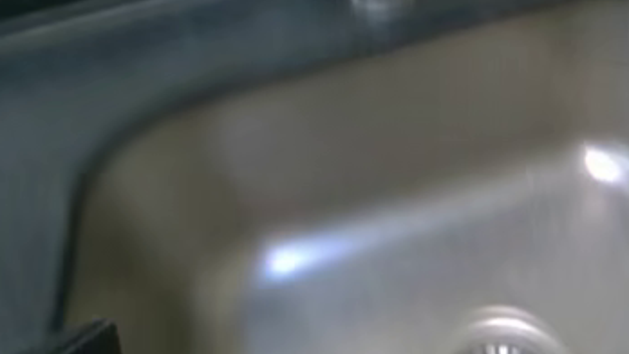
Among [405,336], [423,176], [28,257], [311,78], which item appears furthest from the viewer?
[423,176]

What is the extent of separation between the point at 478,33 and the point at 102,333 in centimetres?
38.1

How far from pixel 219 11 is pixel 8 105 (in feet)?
0.532

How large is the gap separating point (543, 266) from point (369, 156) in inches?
6.61

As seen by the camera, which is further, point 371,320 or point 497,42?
point 371,320

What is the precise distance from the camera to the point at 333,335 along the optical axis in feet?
1.552

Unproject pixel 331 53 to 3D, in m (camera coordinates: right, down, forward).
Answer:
(0.013, -0.086, 0.413)

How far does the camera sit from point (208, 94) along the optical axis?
0.416 metres

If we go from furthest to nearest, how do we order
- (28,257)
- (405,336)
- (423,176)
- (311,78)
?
1. (423,176)
2. (405,336)
3. (311,78)
4. (28,257)

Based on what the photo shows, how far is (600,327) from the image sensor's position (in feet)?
1.369

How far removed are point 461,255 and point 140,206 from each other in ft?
0.834

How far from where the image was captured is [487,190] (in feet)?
1.707

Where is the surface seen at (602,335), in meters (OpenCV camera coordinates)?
(0.213, 0.118, 0.413)

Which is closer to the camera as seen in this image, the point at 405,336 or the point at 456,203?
the point at 405,336

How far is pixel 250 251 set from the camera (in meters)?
0.510

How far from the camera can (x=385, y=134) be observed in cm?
47.0

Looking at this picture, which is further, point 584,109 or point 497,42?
point 584,109

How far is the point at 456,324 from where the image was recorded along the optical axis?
455mm

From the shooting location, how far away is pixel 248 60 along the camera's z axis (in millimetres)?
426

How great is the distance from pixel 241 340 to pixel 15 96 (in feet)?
0.795

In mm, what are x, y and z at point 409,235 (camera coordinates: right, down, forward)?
(85, 52, 516)

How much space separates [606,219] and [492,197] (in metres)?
0.100

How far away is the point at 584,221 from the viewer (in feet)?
1.577
